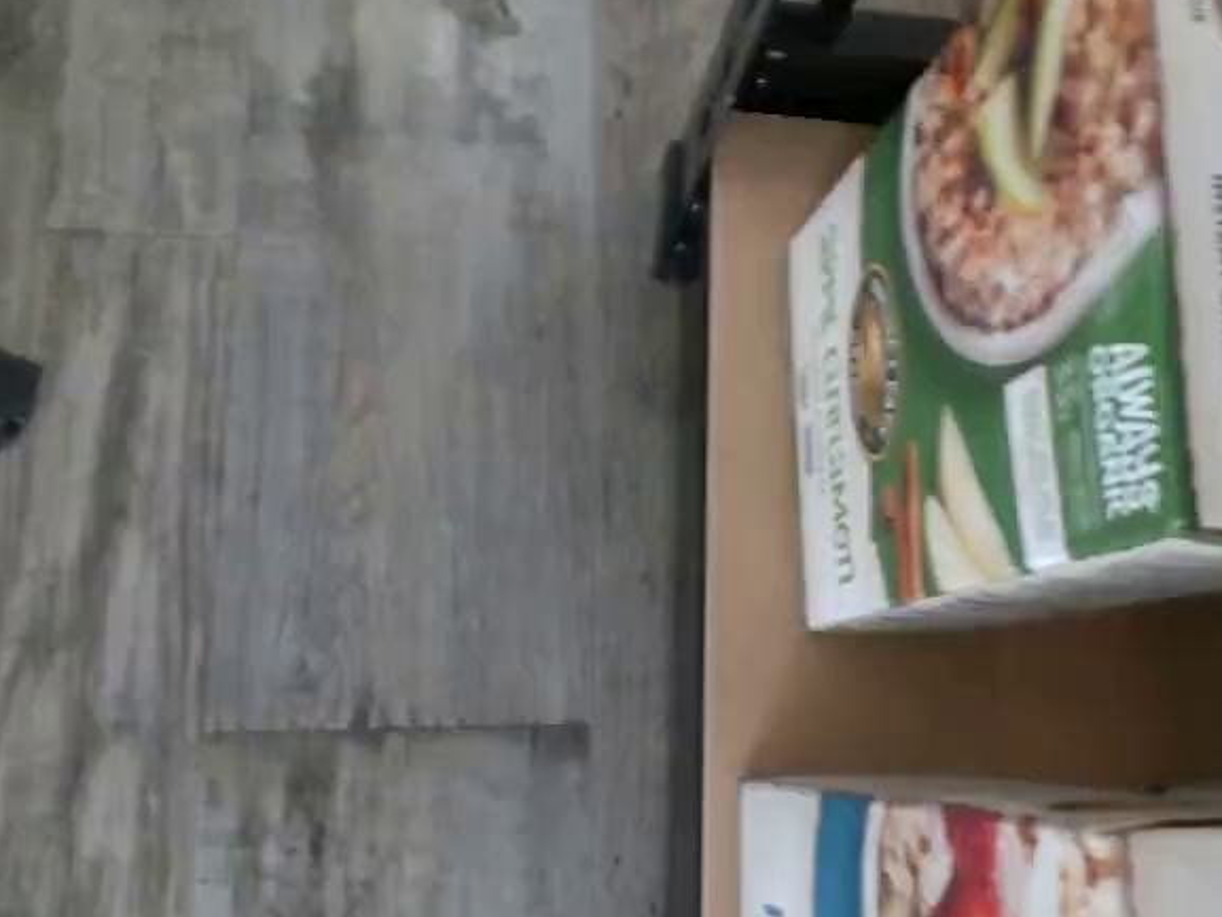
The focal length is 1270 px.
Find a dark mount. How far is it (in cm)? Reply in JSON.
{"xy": [18, 378], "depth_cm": 45.0}
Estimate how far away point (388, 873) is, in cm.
43.4
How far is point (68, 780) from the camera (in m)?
0.424
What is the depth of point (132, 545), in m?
0.443
